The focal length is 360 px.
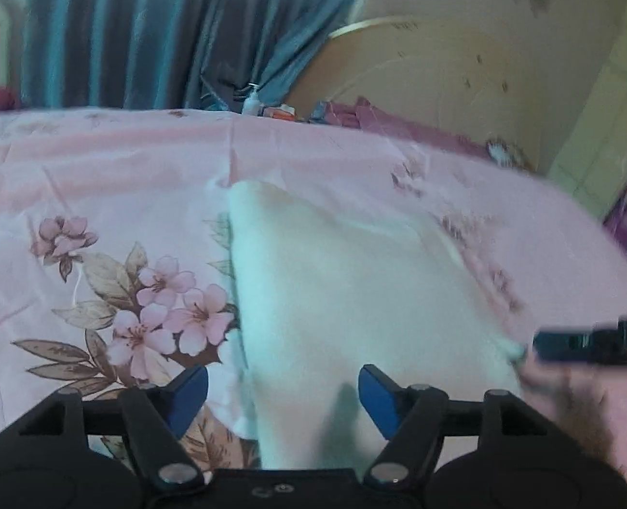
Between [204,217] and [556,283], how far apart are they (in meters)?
0.423

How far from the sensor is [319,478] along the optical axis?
2.32 inches

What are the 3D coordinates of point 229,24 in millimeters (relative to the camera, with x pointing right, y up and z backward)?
(-300, 894, -1150)

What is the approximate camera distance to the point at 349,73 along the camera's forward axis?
1.450m

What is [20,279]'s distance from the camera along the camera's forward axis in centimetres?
16.2

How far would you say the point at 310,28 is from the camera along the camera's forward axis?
4.057 ft

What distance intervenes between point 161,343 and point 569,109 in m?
2.816

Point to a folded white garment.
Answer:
(357, 291)

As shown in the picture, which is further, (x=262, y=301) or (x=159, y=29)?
(x=159, y=29)

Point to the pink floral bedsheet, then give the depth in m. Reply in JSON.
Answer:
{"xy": [53, 209], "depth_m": 0.214}

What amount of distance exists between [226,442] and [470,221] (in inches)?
15.18

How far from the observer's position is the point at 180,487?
0.176ft

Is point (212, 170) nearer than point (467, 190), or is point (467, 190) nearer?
point (212, 170)

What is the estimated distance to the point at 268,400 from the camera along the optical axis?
0.161 metres

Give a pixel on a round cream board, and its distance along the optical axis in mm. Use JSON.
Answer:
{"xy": [429, 74], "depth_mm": 1542}

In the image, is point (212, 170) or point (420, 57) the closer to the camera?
point (212, 170)

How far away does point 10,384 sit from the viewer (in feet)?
0.386

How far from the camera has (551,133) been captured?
6.639 ft

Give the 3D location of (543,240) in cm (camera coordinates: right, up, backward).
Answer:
(35.5, 2.8, -47.2)

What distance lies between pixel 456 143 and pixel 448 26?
0.628 m
